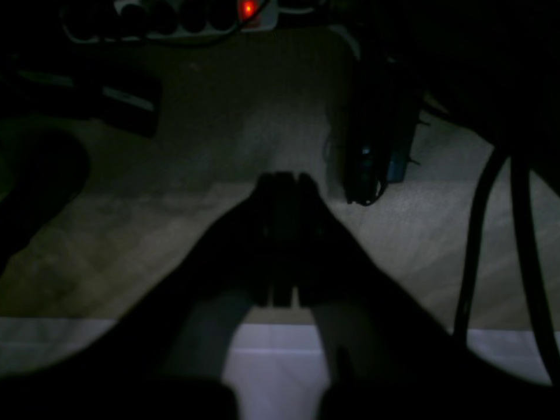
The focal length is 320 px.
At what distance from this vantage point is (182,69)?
55.4 cm

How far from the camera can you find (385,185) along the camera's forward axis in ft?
2.011

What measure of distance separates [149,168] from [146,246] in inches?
10.22

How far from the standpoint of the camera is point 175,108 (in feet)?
1.967

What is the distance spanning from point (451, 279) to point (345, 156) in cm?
51.3

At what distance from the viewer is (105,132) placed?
640mm

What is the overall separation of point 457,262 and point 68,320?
1233 millimetres

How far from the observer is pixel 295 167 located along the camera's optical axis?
670mm

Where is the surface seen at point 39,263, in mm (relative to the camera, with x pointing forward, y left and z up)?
(923, 707, -159)

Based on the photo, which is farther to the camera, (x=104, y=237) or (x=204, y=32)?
(x=104, y=237)

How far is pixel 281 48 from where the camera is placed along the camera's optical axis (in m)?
0.524

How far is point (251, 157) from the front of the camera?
2.163ft

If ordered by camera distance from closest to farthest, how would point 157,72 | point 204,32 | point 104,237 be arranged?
point 204,32
point 157,72
point 104,237

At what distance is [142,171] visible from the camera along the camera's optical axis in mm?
695

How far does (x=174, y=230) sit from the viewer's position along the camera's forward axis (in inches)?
31.72

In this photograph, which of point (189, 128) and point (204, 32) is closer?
point (204, 32)

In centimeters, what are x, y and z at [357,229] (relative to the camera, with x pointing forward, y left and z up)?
(77.2, -18.8, -4.8)

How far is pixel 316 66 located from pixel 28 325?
3.990 feet

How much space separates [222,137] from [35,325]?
97.5 centimetres

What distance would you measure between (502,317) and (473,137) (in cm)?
68.2

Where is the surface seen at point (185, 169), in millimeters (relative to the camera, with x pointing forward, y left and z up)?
(687, 204, 88)

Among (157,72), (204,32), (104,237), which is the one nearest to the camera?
(204,32)
